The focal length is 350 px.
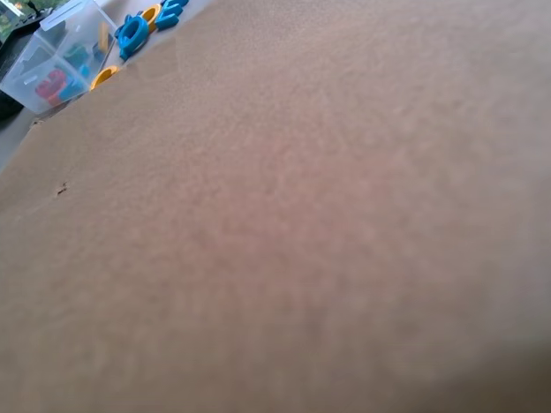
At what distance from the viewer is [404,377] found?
62 mm

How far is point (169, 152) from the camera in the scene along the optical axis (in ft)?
0.393

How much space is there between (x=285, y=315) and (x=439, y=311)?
1.30 inches

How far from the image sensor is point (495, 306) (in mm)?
66

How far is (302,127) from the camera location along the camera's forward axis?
0.099m

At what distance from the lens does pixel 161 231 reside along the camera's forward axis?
10.6 centimetres

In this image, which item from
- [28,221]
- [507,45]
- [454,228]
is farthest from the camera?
[28,221]

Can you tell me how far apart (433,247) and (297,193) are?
0.036 meters

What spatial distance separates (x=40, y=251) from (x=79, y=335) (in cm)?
6.2

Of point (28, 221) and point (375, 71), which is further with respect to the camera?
point (28, 221)

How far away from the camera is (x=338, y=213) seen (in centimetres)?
8.4

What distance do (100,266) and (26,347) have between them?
0.029 metres

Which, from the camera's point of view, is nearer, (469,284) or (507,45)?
(469,284)

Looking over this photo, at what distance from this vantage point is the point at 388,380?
6.3 centimetres

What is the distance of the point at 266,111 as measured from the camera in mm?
111

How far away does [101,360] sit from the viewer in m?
0.084

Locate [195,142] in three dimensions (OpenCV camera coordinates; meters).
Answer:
(-0.027, -0.021, 0.116)

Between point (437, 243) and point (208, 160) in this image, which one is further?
point (208, 160)

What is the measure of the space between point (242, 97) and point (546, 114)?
0.089 metres

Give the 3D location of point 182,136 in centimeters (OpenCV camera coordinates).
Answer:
(-3.4, -2.5, 12.6)

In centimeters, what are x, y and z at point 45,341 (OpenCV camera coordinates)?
(-5.5, 3.2, 8.1)

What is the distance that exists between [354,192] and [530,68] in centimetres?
5.4

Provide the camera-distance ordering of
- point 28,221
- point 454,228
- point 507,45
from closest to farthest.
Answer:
point 454,228 → point 507,45 → point 28,221
